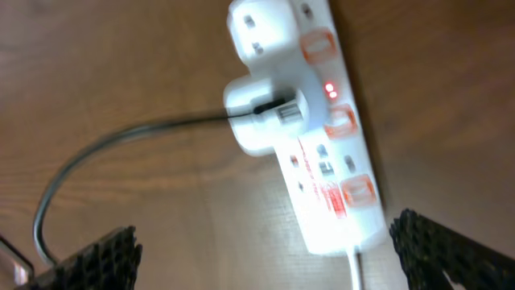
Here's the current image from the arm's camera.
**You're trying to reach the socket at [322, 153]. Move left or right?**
right

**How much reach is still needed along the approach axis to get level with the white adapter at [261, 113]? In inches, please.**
3.3

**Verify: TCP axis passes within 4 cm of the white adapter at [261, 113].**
yes

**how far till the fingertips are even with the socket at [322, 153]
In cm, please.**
9.9

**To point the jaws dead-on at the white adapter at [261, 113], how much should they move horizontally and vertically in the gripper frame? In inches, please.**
right: 0.2; up: 0.8

